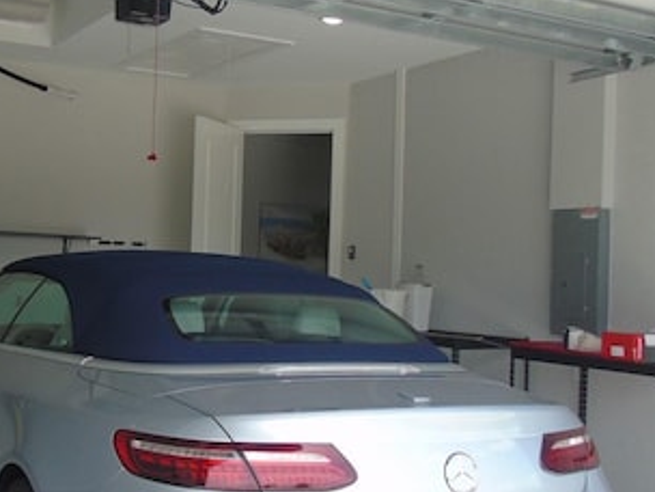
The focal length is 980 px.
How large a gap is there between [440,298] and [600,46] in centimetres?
201

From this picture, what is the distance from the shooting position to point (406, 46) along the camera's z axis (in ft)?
19.6

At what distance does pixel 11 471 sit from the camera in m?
2.70

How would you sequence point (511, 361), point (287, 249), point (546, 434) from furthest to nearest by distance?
point (287, 249), point (511, 361), point (546, 434)

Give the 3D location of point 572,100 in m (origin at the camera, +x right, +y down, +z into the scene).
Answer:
(1.29, -0.78, 5.46)

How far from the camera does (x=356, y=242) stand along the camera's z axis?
7.10 meters

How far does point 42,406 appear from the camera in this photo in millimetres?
2577

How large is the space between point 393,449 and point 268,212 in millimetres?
6650

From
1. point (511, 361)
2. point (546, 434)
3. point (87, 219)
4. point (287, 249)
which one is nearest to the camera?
point (546, 434)

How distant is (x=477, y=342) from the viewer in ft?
16.6

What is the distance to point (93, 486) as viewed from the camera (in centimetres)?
224

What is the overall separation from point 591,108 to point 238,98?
300 cm

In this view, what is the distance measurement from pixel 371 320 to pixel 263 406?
104 cm

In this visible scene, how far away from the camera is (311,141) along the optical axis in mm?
9369

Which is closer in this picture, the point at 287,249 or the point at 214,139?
the point at 214,139

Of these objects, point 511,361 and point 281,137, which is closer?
point 511,361

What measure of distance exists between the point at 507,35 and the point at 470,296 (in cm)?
193

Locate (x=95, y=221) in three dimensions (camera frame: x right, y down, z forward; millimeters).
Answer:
(-1716, -185, 7086)

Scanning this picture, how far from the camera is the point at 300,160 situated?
9.25 meters

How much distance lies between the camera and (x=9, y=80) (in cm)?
672

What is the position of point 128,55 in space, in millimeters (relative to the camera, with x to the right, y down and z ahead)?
(-1352, -1297, 6515)

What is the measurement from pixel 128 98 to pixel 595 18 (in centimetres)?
387

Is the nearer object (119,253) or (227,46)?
(119,253)
